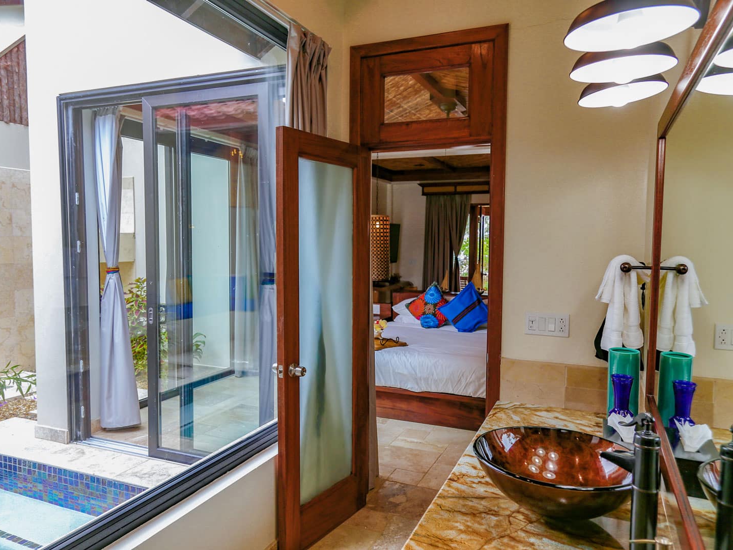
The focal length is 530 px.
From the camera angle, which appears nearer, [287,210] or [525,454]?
[525,454]

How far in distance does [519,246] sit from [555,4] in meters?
1.22

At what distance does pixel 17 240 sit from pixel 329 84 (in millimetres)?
1793

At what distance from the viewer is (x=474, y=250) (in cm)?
889

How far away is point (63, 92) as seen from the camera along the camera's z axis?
239cm

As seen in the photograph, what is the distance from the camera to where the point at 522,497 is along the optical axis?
118 cm

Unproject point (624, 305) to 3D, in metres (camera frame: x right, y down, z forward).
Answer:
(1.13, 0.13, 2.33)

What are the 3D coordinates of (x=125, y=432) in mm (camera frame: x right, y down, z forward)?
(-1379, 900, 3000)

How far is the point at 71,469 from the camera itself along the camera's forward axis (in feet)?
7.72

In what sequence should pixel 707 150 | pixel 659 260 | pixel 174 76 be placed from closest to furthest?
pixel 707 150
pixel 659 260
pixel 174 76

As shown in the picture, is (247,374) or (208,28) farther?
(247,374)

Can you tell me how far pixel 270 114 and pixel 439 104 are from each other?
0.94 meters

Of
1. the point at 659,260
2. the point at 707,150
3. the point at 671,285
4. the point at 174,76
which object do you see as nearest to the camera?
the point at 707,150

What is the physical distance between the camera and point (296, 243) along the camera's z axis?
2407mm

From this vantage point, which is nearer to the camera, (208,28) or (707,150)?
(707,150)

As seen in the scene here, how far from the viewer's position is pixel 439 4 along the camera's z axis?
9.47 feet

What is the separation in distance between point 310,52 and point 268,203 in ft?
2.77

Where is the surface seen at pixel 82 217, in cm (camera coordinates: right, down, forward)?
(-142, -29, 261)

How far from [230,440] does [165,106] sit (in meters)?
1.90

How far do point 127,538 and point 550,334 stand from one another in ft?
6.97

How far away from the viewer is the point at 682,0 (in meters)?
1.07

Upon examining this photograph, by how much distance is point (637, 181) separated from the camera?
2.61 metres

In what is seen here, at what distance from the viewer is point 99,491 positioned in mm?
2398
